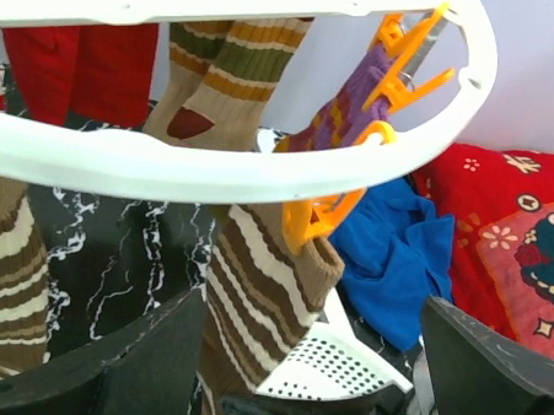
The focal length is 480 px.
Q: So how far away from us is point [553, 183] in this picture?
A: Estimated at 73.6 cm.
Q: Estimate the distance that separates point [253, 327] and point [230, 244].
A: I get 4.8 cm.
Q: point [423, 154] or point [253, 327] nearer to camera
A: Point [423, 154] sits closer.
